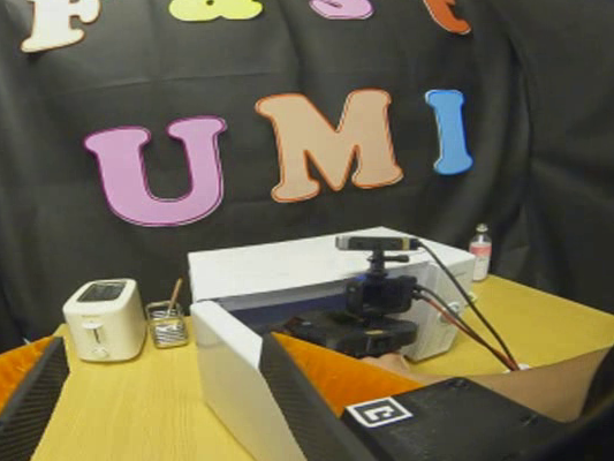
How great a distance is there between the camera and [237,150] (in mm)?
781

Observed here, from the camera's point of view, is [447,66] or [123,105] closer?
[123,105]

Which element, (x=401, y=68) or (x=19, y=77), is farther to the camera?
(x=401, y=68)

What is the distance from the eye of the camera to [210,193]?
0.776 meters

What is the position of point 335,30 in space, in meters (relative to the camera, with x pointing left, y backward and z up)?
(-0.121, -0.808, 0.551)

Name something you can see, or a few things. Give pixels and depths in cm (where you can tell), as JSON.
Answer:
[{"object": "microwave oven", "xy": [310, 277]}, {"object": "wooden table", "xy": [137, 450], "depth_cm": 38.5}]

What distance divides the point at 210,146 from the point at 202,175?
74 millimetres

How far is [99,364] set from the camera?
0.608 meters

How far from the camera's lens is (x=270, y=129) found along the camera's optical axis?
802 millimetres

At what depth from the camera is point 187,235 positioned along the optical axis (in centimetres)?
78.0

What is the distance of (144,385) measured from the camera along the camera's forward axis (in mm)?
555

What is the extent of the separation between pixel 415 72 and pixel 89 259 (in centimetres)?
99.6

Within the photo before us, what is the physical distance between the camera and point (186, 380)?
0.586 meters

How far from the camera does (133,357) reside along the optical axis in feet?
2.127

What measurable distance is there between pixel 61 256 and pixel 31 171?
23.7 cm

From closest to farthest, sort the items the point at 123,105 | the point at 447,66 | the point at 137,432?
the point at 137,432, the point at 123,105, the point at 447,66

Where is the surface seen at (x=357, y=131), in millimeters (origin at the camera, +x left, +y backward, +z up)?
(-136, -864, 260)

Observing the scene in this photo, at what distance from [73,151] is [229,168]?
35.4cm
